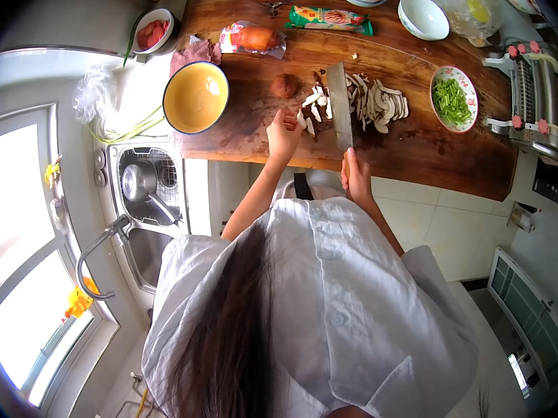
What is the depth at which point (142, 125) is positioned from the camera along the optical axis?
0.545 metres

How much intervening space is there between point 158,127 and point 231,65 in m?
0.295

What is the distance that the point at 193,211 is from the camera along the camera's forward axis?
0.665m

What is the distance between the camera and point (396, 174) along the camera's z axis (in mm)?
488

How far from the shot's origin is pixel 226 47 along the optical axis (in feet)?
1.334

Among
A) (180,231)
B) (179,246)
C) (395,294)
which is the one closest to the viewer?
(395,294)

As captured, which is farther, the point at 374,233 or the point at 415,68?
the point at 415,68

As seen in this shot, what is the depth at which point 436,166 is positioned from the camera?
0.463 m

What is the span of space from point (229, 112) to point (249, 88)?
78mm

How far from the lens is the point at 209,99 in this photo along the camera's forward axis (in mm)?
453

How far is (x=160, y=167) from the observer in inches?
28.63

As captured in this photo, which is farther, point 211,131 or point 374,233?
point 211,131

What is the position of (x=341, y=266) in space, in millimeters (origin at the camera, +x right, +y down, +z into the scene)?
(65, 61, 213)

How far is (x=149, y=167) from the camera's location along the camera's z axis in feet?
2.249

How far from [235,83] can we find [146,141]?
0.364m

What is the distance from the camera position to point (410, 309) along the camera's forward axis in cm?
16.1

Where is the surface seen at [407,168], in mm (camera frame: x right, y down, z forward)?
(332, -106, 477)

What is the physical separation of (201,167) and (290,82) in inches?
13.94

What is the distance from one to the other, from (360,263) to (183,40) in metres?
0.654

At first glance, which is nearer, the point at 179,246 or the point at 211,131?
the point at 179,246

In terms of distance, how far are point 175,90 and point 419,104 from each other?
0.607 metres

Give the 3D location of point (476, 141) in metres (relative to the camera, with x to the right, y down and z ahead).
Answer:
(0.592, -0.202, 0.413)

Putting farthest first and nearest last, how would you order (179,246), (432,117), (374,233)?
(432,117)
(179,246)
(374,233)
